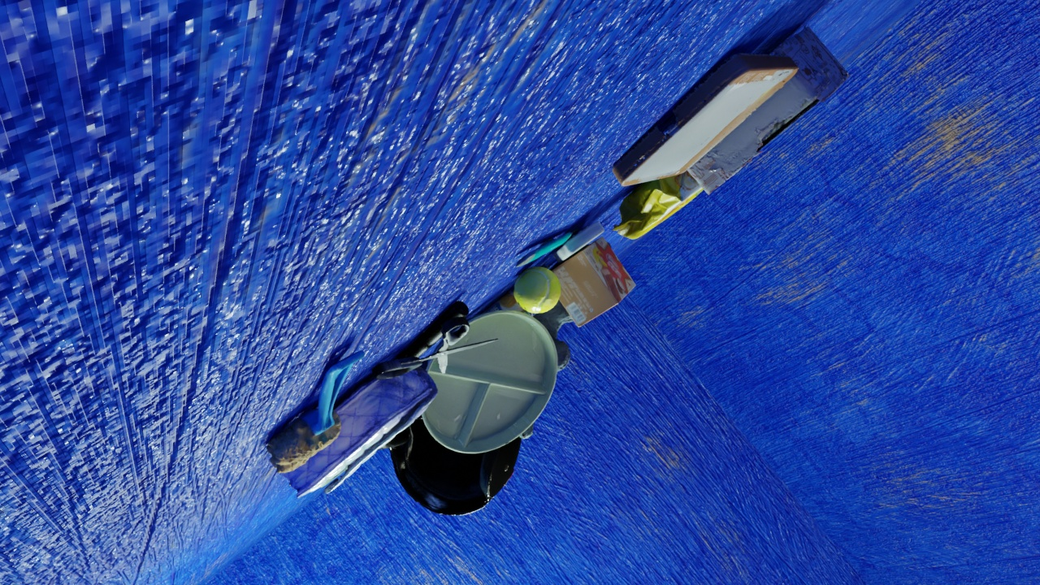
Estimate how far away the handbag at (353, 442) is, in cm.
91.9
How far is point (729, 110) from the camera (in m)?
0.758
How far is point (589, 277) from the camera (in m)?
1.074
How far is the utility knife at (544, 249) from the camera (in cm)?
92.8
